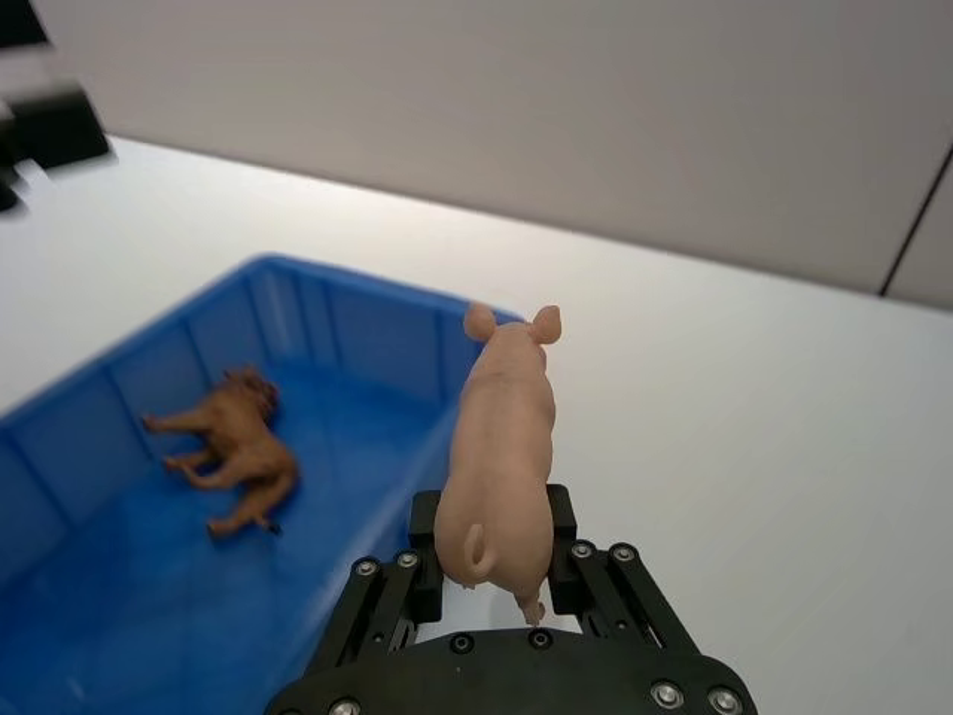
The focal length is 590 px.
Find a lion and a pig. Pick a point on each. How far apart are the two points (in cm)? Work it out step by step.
Lion: at (238, 447), depth ≈ 28.8 cm
Pig: at (498, 441), depth ≈ 15.8 cm
Difference in the image plane ≈ 12.4 cm
Depth difference = 28.8 − 15.8 = 13.0 cm
Distance = √(difference in the image plane² + depth difference²) = √(12.4² + 13.0²) = 18.0 cm
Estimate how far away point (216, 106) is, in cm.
64.8
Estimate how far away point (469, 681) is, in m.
0.10
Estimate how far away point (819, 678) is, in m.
0.23
